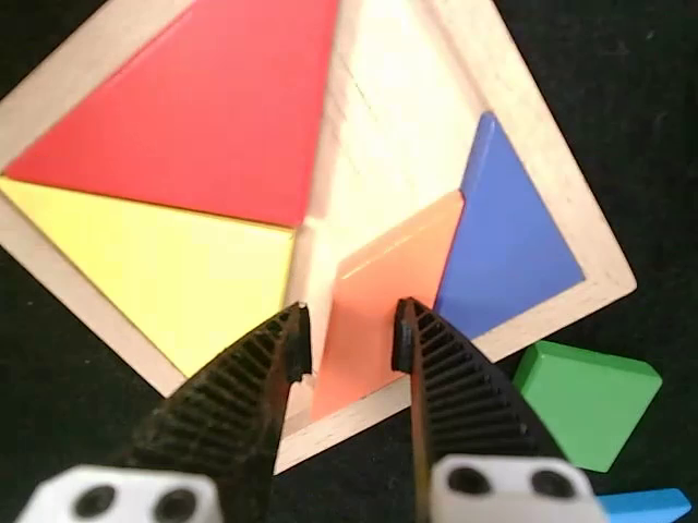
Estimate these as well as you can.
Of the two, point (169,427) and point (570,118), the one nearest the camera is point (169,427).
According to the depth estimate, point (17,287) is 127 millimeters from the camera.
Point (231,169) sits 109 millimeters from the camera.
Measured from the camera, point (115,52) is 101 millimeters away.
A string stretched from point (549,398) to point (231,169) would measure 99 millimeters.
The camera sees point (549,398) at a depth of 131 millimeters.
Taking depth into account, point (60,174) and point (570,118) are 113 millimeters apart.
